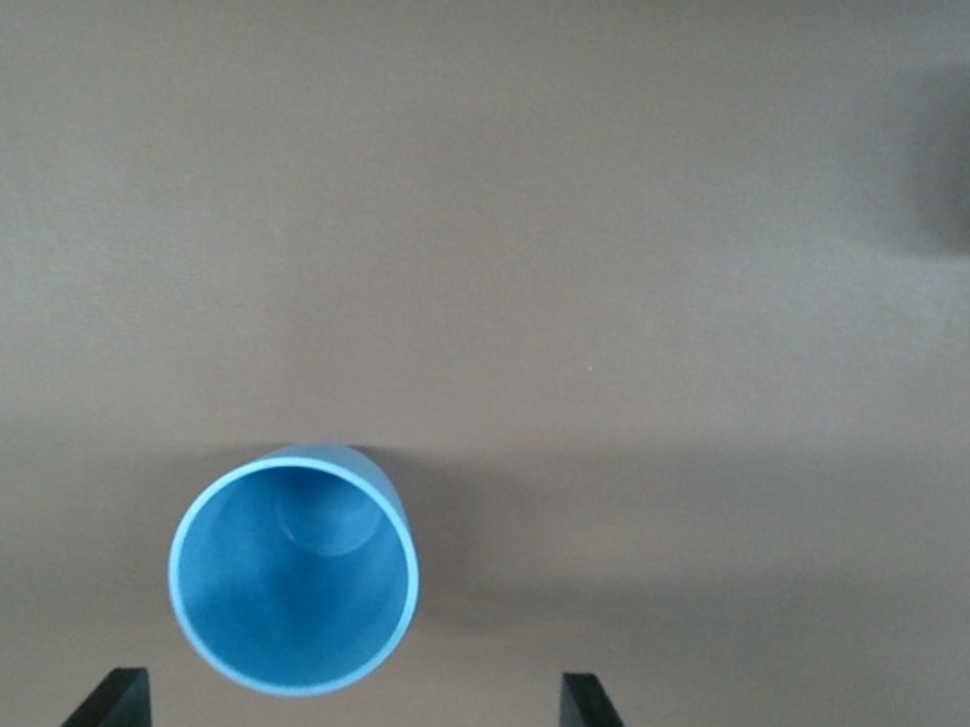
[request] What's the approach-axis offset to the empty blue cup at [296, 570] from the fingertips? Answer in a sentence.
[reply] Moving straight along its axis, the tool tip reaches the level of the empty blue cup at [296, 570] after 0.150 metres.
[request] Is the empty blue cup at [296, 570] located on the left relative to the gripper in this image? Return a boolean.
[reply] true
